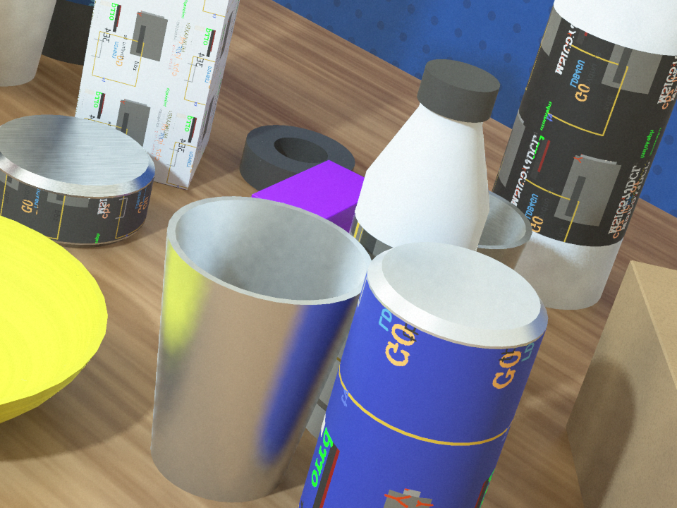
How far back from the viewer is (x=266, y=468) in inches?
22.00

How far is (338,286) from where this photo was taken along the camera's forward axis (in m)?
0.57

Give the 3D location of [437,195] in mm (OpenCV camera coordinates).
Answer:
(38, -23, 556)

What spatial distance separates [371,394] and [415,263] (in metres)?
0.05

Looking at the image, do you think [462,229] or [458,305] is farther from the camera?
[462,229]

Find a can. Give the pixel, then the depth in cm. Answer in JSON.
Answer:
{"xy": [73, 180], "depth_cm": 69.1}

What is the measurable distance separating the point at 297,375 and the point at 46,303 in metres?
0.14

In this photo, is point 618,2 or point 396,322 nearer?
point 396,322

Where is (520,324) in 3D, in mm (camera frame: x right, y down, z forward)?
(62, 24, 489)

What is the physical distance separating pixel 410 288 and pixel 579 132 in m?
0.27

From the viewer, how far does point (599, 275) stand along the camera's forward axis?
77.4cm

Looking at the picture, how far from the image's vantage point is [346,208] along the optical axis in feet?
2.31

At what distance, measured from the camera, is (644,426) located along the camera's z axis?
1.851 ft

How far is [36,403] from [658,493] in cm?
23.5

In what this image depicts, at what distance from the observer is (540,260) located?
0.76m

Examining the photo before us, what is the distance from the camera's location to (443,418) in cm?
49.1

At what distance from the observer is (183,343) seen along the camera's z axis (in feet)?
1.74
